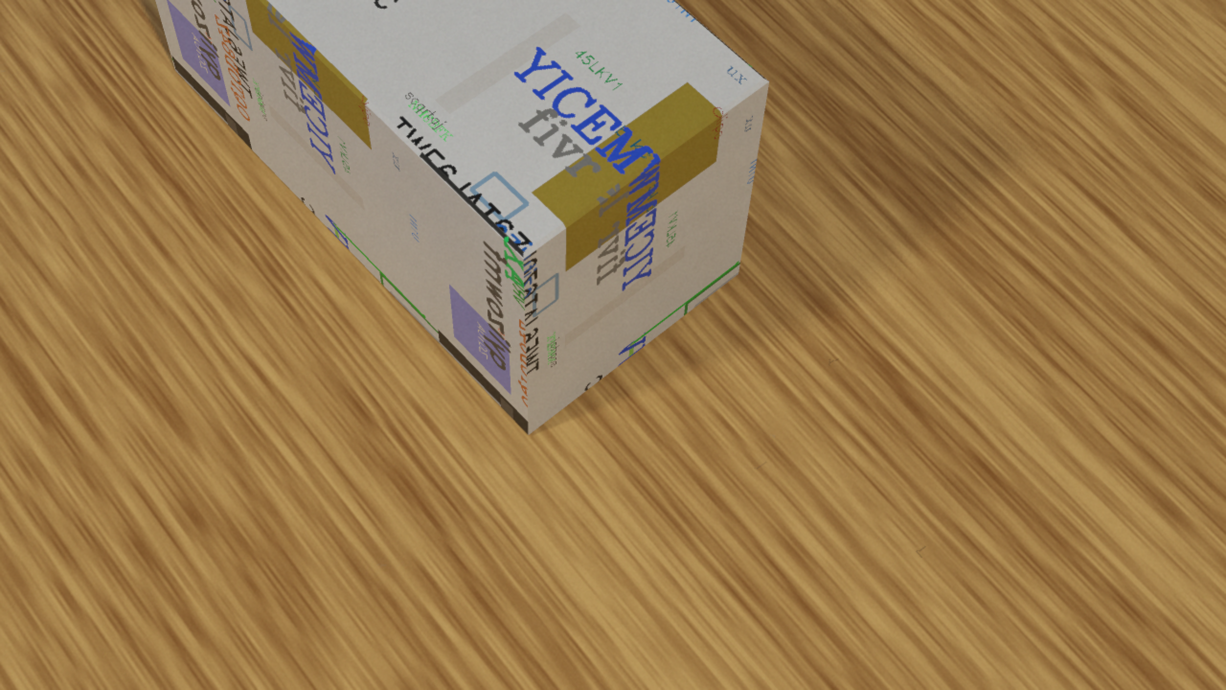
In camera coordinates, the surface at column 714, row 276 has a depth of 39.9 centimeters.
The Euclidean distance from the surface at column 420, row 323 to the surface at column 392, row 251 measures 2.2 centimeters.
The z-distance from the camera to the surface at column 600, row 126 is 34.2 centimeters.
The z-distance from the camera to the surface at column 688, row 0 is 44.9 centimeters.
